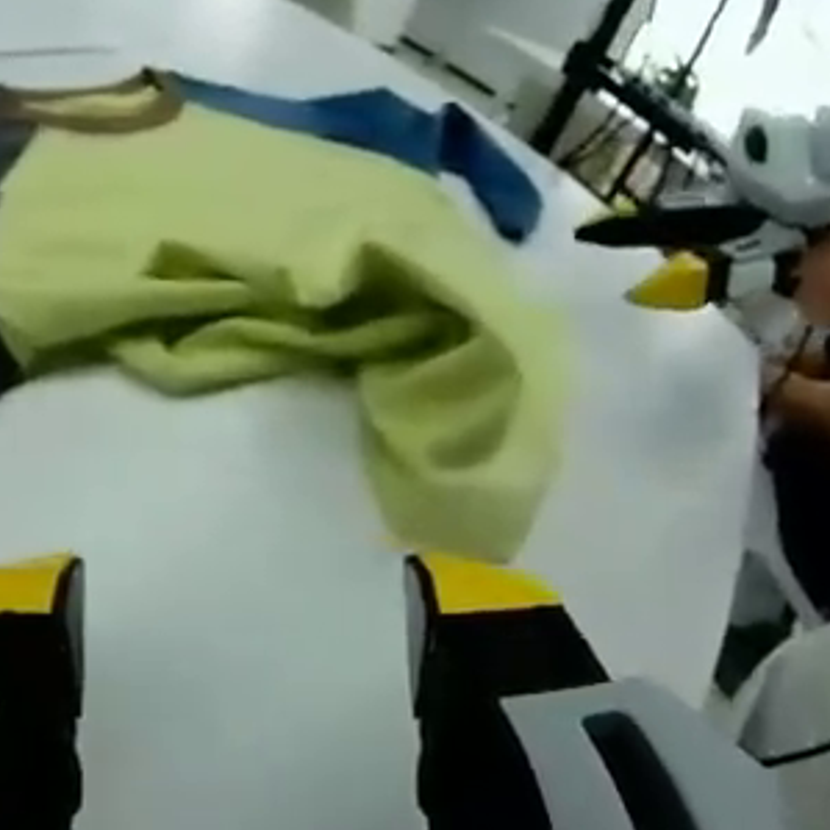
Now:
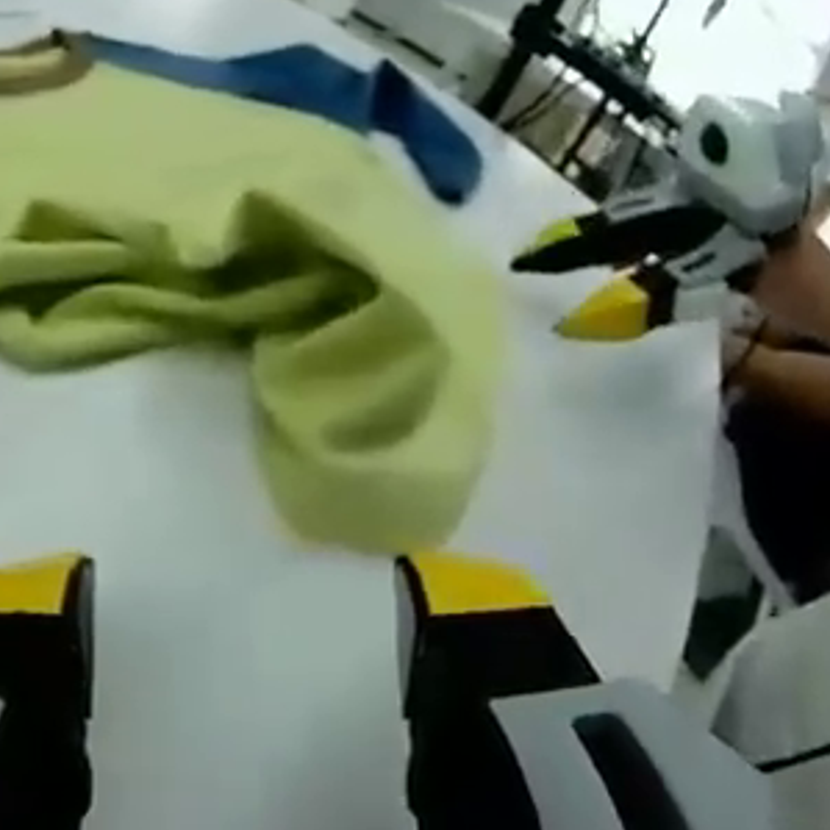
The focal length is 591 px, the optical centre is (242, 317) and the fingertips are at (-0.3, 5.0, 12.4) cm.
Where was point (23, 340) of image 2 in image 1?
[163, 368]
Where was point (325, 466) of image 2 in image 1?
[429, 482]
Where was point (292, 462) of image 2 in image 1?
[401, 478]
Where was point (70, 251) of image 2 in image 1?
[198, 289]
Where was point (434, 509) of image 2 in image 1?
[505, 521]
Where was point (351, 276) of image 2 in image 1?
[447, 316]
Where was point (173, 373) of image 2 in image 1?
[293, 399]
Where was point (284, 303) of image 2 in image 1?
[382, 339]
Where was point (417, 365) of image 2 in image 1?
[503, 392]
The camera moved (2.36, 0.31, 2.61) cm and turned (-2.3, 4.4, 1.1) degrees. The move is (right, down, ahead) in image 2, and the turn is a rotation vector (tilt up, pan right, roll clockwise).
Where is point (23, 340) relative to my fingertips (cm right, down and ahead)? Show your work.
Same point in image 1: (163, 368)
Lens distortion: too large to triangulate
Depth by eye: about 17.3 cm
Right of the camera: about -6.7 cm
Down from the camera: about 0.7 cm
From the fingertips = (right, down, depth) - fingertips = (-6.7, 0.7, 17.3) - (-0.3, 5.0, 12.4) = (-6.4, -4.3, 4.9) cm
Between the fingers? no
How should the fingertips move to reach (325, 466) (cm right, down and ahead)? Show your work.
Same point in image 1: (429, 482)
Lens distortion: too large to triangulate
Depth by eye: about 15.6 cm
Right of the camera = (x - centre x) * depth / focal length = (325 - 242) * 15.6 / 591 = 2.2 cm
Down from the camera = (y - centre y) * depth / focal length = (466 - 317) * 15.6 / 591 = 3.9 cm
From the fingertips = (right, down, depth) - fingertips = (2.2, 3.9, 15.6) - (-0.3, 5.0, 12.4) = (2.5, -1.1, 3.2) cm
Between the fingers? no
